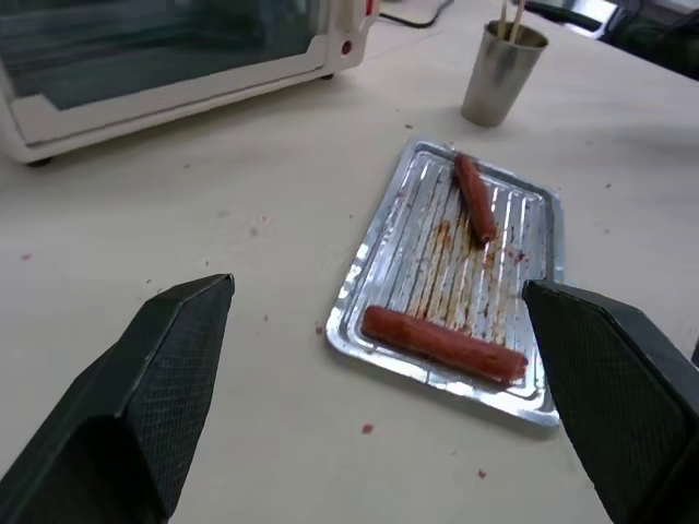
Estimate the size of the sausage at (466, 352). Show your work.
Real span: about 9.2 cm
Edges: (364, 318), (523, 372)
Span in pixels = sqrt((523 - 364)^2 + (372 - 318)^2) = 168 px
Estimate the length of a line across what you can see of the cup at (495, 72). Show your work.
Real span: about 5.0 cm
Edges: (475, 62), (522, 85)
Span in pixels = sqrt((522 - 475)^2 + (85 - 62)^2) = 52 px
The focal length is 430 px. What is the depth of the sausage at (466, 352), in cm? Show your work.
Distance from the camera = focal length * real span / span in pixels = 430 * 9.2 / 168 = 23.5 cm
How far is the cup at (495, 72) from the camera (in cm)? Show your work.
Distance from the camera = focal length * real span / span in pixels = 430 * 5.0 / 52 = 41.3 cm
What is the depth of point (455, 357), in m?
0.236
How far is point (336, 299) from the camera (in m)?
0.258
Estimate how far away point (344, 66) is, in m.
0.413
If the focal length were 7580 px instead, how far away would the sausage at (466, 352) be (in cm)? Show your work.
Distance from the camera = focal length * real span / span in pixels = 7580 * 9.2 / 168 = 415.1 cm
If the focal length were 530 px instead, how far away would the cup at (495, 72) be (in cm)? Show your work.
Distance from the camera = focal length * real span / span in pixels = 530 * 5.0 / 52 = 51.0 cm
